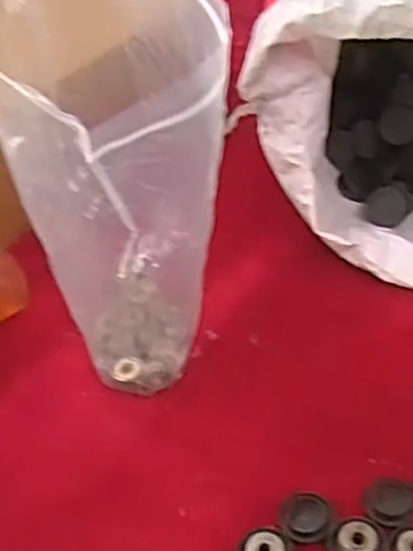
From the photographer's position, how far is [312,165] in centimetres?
59.2

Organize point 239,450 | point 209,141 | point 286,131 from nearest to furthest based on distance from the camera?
point 209,141 → point 239,450 → point 286,131

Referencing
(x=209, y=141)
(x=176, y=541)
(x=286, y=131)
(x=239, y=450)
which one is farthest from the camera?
(x=286, y=131)

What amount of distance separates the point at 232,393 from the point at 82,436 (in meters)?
0.112

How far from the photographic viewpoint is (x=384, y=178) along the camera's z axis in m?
0.638

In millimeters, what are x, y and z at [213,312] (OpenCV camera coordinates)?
(6, 30, 593)

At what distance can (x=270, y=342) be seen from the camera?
570 mm

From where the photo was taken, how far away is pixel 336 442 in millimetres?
504

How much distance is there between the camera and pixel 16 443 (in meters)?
0.500

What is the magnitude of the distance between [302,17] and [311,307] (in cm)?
21.1

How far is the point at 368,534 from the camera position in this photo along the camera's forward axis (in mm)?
435

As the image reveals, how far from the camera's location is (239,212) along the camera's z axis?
626 millimetres

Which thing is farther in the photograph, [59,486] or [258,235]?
[258,235]

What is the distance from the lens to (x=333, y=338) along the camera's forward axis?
568mm

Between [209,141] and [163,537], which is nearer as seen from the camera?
[209,141]

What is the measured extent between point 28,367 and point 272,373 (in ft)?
0.598

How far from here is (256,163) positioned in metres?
0.619

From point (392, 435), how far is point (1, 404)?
0.898ft

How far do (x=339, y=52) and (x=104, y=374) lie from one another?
373mm

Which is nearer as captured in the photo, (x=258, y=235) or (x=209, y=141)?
(x=209, y=141)

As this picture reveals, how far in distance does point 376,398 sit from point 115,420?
18.6 centimetres

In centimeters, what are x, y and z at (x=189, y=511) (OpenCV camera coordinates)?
(-1.1, 15.1, 47.3)

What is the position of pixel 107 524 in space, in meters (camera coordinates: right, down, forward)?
(-0.063, 0.157, 0.464)
